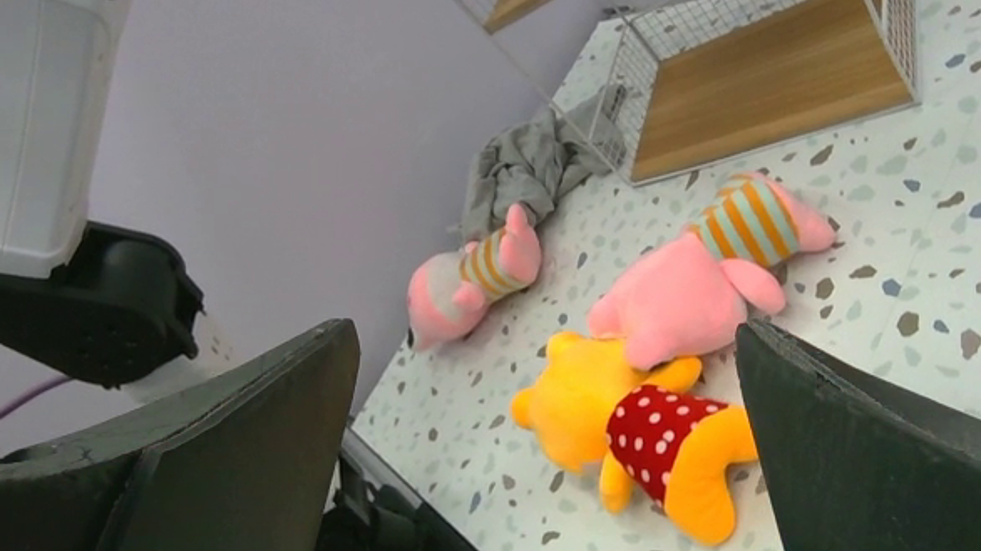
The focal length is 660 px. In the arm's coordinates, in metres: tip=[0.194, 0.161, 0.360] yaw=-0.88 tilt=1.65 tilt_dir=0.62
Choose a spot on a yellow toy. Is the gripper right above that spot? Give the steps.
Yellow toy: pixel (593, 409)
Spot straight below the gripper: below the picture
Gap right in the picture ≈ -0.177 m
Gap up in the picture ≈ 0.177 m
Picture right, in the arm's axes = (cos(yaw), sin(yaw)) = (cos(-0.88), sin(-0.88)) = (0.637, -0.771)
Picture up, in the arm's axes = (-sin(yaw), cos(yaw)) = (0.771, 0.637)
Move = gap right × picture right + gap up × picture up = -0.177 × (0.637, -0.771) + 0.177 × (0.771, 0.637) = (0.024, 0.249) m
New position = tip + move = (0.194, 0.161) + (0.024, 0.249) = (0.218, 0.410) m
Distance to move = √(0.024² + 0.249²) = 0.250 m
Lined up (within 0.02 m)? 0.250 ≥ 0.02, so no
